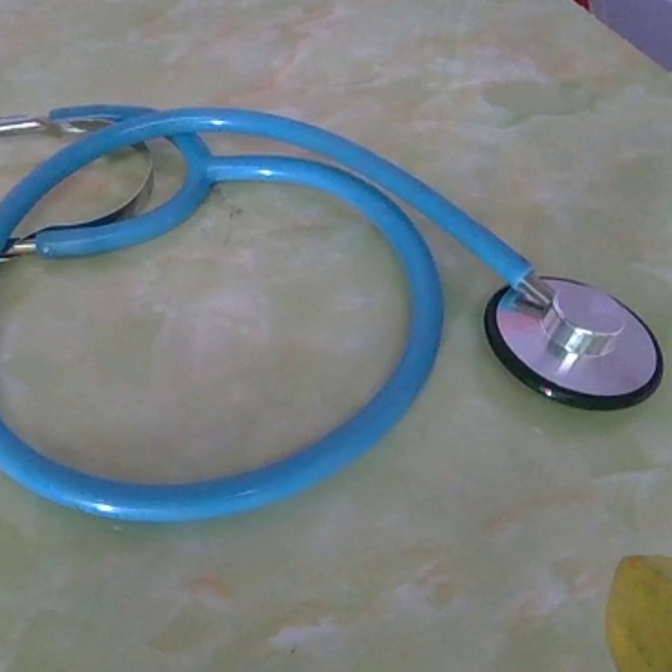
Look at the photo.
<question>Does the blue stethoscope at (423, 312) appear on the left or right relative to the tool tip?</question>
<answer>right</answer>
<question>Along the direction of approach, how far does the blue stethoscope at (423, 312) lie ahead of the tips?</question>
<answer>11.1 cm</answer>
